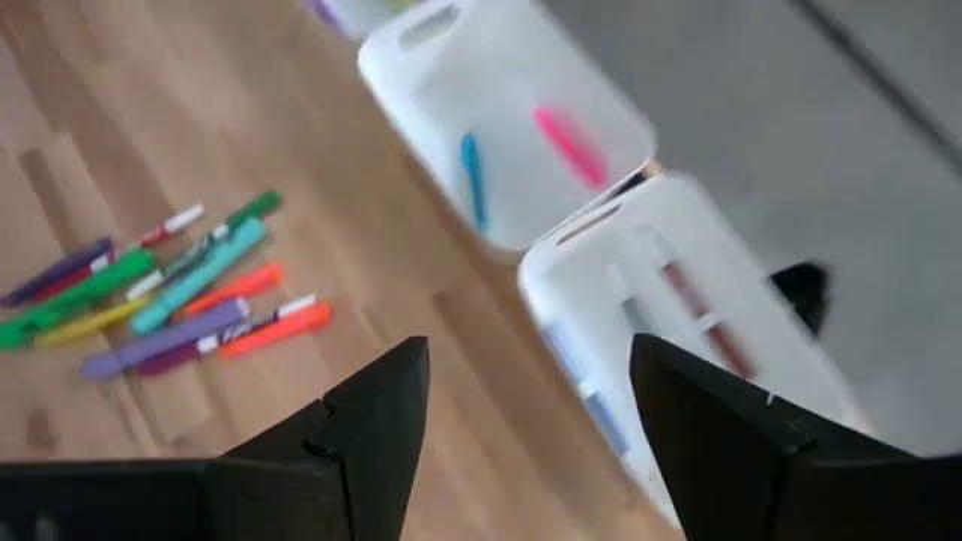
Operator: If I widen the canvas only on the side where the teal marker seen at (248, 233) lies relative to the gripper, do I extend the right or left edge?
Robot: left
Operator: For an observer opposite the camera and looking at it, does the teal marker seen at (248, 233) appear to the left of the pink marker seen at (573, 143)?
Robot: no
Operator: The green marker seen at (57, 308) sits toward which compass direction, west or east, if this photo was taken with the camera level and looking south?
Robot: east
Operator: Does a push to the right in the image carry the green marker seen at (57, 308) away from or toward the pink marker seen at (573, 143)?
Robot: toward
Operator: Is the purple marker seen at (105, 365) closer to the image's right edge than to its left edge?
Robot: no
